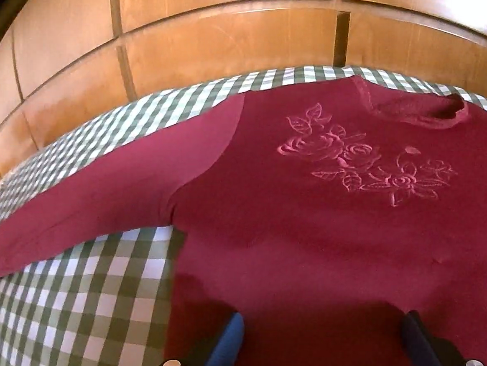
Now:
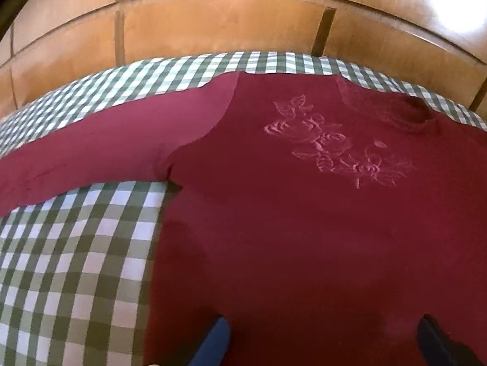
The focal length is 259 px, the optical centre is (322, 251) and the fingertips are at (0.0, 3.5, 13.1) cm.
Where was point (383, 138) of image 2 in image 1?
[415, 143]
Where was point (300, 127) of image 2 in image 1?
[318, 142]
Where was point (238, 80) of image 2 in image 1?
[244, 99]
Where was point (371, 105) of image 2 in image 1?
[398, 106]
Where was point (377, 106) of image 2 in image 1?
[405, 107]
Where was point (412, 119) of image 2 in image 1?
[444, 114]
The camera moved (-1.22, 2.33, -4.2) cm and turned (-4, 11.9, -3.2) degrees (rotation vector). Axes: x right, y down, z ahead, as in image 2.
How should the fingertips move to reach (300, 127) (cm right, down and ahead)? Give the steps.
In image 1: (318, 142)
Lens distortion: too large to triangulate
Depth ≈ 20.5 cm
Right of the camera ≈ -1.9 cm
Down from the camera ≈ -10.7 cm
From the fingertips = (right, down, depth) - fingertips = (-1.9, -10.7, 20.5) - (0.0, 3.5, 13.1) = (-1.9, -14.2, 7.4) cm
Is that point where the fingertips would close? no
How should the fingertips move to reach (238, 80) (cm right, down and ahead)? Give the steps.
In image 1: (244, 99)
Lens distortion: too large to triangulate
Depth ≈ 23.0 cm
Right of the camera ≈ -9.4 cm
Down from the camera ≈ -19.0 cm
From the fingertips = (right, down, depth) - fingertips = (-9.4, -19.0, 23.0) - (0.0, 3.5, 13.1) = (-9.4, -22.5, 9.9) cm
Is that point where the fingertips would close? no
